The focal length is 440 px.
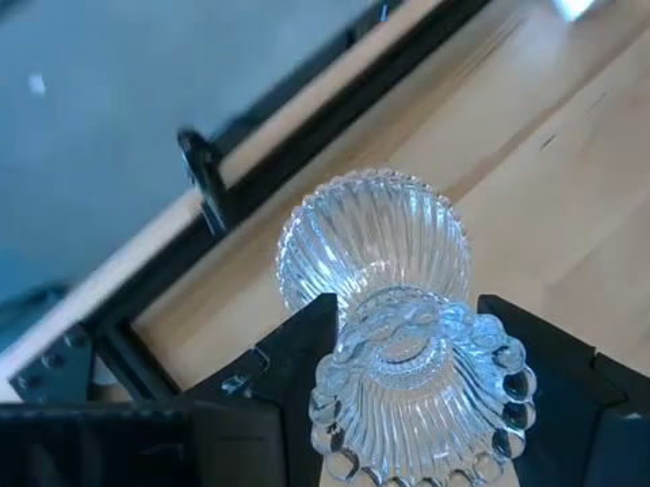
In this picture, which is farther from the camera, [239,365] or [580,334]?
[580,334]

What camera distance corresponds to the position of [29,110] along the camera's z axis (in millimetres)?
1349

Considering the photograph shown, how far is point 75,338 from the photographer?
310mm

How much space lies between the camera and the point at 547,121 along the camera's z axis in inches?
12.27

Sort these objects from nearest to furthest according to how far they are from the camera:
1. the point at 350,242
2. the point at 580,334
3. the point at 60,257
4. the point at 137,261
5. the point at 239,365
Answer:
the point at 239,365 < the point at 350,242 < the point at 580,334 < the point at 137,261 < the point at 60,257

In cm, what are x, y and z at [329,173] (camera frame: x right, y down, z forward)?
(0.4, -5.2, 32.8)

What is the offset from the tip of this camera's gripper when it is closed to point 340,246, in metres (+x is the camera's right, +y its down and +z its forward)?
(-0.016, -0.019, 0.040)

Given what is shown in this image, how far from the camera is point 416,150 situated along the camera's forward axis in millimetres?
322

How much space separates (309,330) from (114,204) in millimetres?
1322

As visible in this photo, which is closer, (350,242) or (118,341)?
(350,242)

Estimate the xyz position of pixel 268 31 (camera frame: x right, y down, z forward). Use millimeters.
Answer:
(-158, -611, 1288)

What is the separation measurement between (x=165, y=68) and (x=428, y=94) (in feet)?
3.88

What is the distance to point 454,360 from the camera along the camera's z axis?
0.316ft

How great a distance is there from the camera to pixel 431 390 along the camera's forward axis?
97 millimetres

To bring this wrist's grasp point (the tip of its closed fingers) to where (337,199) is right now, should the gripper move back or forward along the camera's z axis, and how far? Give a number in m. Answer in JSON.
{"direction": "forward", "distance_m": 0.044}

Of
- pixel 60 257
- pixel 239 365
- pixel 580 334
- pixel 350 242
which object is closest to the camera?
pixel 239 365

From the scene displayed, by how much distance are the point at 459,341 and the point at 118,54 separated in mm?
1505

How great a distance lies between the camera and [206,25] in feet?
4.32

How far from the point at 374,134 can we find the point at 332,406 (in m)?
0.27

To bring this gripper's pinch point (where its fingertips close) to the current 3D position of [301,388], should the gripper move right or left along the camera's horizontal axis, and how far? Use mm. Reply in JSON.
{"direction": "left", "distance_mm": 25}

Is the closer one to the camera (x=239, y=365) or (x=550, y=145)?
(x=239, y=365)

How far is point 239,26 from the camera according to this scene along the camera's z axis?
130.1cm

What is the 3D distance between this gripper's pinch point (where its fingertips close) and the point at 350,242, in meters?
0.05

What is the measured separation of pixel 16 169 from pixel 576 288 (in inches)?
58.37

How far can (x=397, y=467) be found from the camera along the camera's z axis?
3.49 inches

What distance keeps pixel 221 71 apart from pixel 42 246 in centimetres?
69.2

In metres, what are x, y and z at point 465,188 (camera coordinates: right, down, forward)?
(0.103, -0.040, 0.313)
